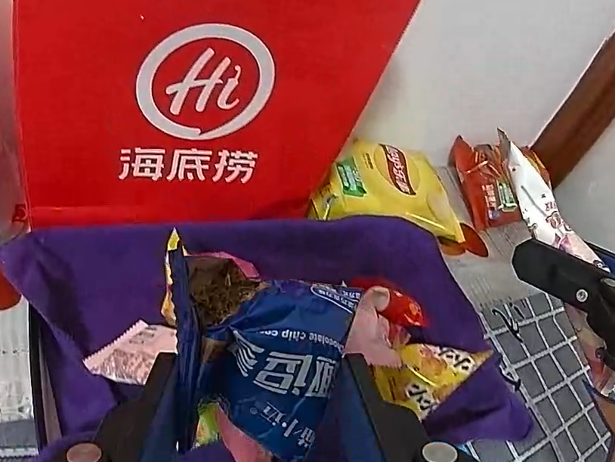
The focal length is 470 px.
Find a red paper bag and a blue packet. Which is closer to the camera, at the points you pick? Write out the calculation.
Red paper bag: at (206, 35), depth ≈ 23.6 cm
Blue packet: at (261, 348), depth ≈ 11.1 cm
Compare the depths: 11.1 < 23.6
Closer to the camera: blue packet
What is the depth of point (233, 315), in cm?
11.9
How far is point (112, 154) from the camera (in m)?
0.285
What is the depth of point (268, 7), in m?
0.231
